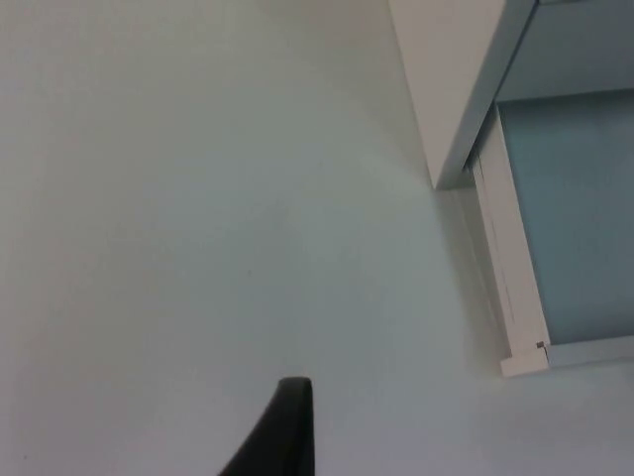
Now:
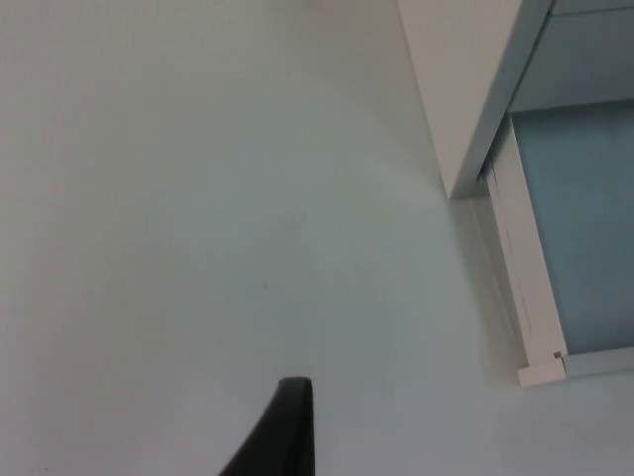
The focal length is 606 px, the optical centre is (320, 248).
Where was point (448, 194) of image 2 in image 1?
[434, 185]
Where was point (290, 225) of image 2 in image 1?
[275, 214]
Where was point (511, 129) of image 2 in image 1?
[498, 119]
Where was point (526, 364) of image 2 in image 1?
[509, 354]
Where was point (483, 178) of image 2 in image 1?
[469, 168]
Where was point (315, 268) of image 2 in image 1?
[300, 257]
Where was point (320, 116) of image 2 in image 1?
[306, 104]
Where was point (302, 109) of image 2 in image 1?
[288, 97]
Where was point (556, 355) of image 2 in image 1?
[539, 345]
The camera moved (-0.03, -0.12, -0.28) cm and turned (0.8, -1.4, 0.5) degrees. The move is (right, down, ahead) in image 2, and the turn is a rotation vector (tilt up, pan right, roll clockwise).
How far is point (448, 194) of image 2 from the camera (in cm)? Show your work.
Match in image 1: (434, 185)
Lens distortion: small
Corrected for the turn = (434, 185) rotated by (-0.8, 1.4, -0.5) degrees = (449, 192)
Shift in y = 192 - 194 = -2 px, too small to triangulate
Depth ≈ 45.5 cm
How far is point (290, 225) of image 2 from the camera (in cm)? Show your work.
Match in image 1: (275, 214)
Lens distortion: small
Corrected for the turn = (275, 214) rotated by (-0.8, 1.4, -0.5) degrees = (290, 223)
Shift in y = 223 - 225 = -2 px, too small to triangulate
Depth ≈ 44.9 cm
